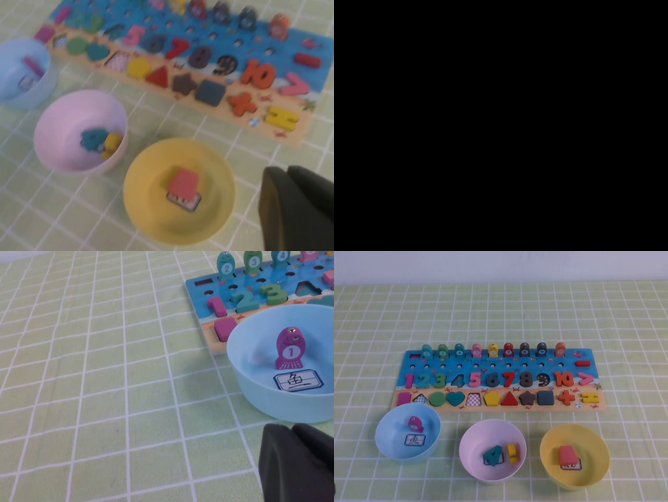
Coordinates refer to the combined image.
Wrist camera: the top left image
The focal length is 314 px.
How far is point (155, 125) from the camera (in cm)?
42.5
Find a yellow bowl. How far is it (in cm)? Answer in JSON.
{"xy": [152, 178], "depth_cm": 38.6}
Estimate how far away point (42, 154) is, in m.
0.397
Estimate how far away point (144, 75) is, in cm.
46.4
